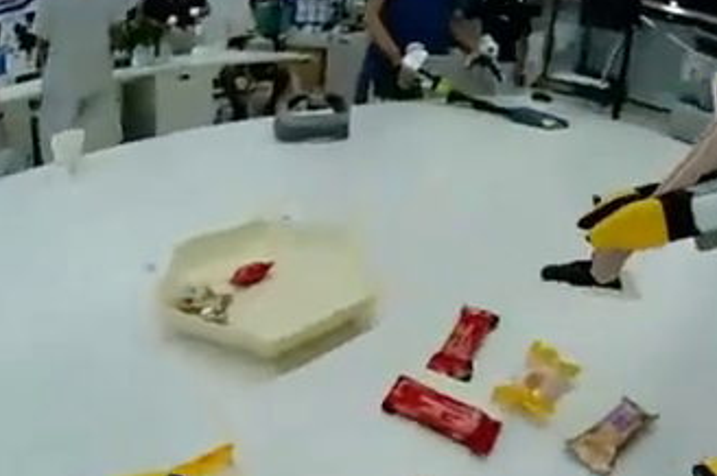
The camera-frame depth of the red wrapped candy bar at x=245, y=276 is 16.9 in.
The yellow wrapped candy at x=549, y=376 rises 0.7 in from the table.
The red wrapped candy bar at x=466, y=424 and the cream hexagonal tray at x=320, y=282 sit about 8.5 in from each other.
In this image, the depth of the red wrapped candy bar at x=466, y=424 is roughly 12.1 in.
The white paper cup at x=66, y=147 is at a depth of 24.6 in.
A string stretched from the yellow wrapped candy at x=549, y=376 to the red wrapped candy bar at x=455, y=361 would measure 3.0 in.
